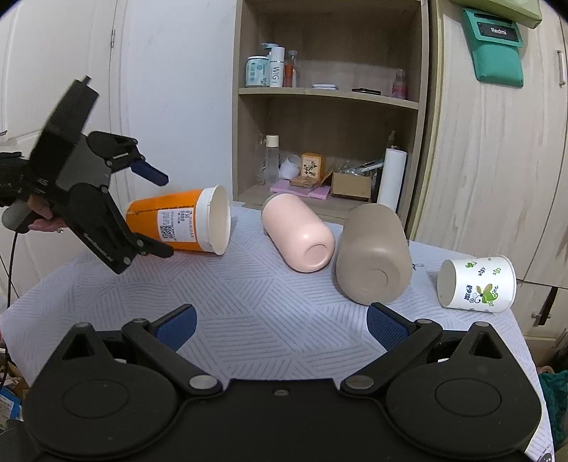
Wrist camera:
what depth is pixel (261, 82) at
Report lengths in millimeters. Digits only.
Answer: 593
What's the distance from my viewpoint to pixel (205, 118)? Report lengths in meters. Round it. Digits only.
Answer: 1.02
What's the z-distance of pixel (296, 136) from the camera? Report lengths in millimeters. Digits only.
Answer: 876
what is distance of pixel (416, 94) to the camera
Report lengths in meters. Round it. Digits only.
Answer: 0.51
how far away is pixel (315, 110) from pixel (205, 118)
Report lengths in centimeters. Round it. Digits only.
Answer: 50
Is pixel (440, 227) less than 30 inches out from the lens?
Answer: Yes
